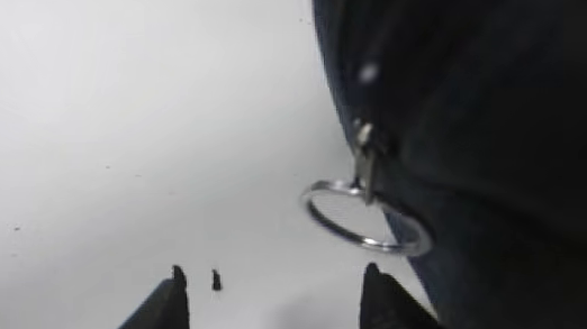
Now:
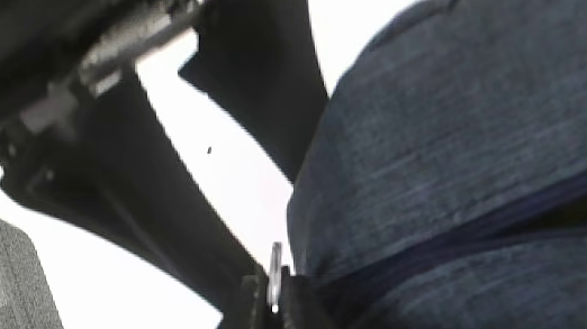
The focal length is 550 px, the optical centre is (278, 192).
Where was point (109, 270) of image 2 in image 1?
[41, 74]
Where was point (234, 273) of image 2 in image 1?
moved
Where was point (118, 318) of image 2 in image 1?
[42, 138]
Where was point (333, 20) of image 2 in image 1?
out of view
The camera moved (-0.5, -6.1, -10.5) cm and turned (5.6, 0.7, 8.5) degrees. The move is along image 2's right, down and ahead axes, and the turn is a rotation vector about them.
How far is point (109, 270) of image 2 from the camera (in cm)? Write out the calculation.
Match in image 1: (41, 74)
Lens distortion: small
Corrected for the turn = (41, 74) rotated by (-5.6, -0.7, -8.5) degrees = (25, 165)
Disparity in y = 165 − 270 = -105 px
Pixels from centre = 165 − 192 = -27 px
Depth = (focal length × move down − pixels from centre × move ahead) / disparity = (550 × (-6.1) − (-27) × (-10.5)) / (-105) = (-3355 − 283.5) / (-105) = -3638.5 / (-105) = 34.7 cm
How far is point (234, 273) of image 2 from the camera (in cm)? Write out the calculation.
Match in image 1: it moved, so can't triangulate
Depth by eye ≈ 14.1 cm
